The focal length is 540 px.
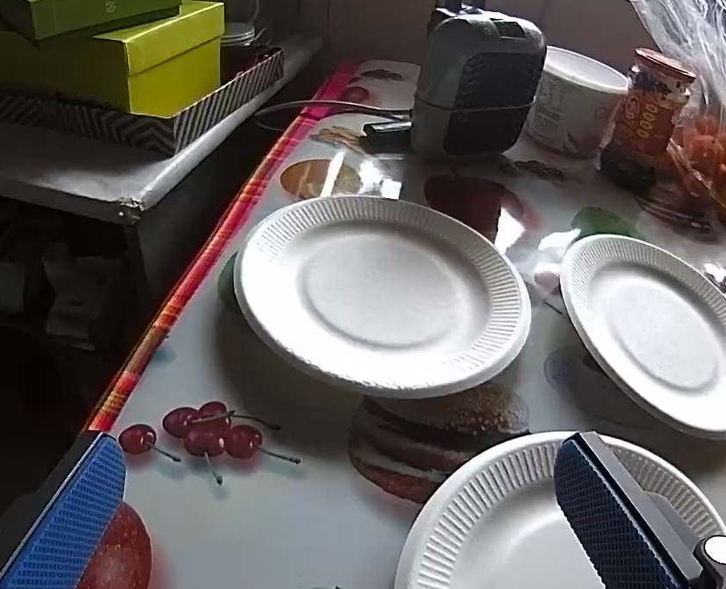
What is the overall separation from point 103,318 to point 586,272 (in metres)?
0.517

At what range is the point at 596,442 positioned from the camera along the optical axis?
102 millimetres

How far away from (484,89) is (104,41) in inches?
12.54

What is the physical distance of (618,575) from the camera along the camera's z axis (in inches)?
3.09

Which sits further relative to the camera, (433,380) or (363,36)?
(363,36)

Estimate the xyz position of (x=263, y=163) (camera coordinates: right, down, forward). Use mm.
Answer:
(-82, -108, 426)

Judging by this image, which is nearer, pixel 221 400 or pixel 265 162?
pixel 221 400

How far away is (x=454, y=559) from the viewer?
0.203 meters

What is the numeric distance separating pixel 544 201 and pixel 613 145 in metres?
0.123

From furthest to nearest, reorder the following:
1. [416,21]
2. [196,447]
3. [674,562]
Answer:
1. [416,21]
2. [196,447]
3. [674,562]

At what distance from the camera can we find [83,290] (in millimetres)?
587

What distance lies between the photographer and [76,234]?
0.644m

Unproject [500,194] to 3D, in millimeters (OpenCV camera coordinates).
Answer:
(115, -83, 433)

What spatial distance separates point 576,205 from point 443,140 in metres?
0.130

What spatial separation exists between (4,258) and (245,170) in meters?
0.356

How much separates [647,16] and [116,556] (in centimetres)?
62.5

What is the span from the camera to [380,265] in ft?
1.115

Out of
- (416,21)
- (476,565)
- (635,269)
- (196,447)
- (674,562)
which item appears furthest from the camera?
(416,21)

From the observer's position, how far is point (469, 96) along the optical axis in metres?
0.398

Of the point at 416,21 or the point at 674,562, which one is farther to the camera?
the point at 416,21

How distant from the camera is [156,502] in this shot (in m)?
0.212

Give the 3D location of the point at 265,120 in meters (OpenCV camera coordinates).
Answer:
(-0.114, -0.206, 0.601)

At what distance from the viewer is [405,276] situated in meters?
0.335
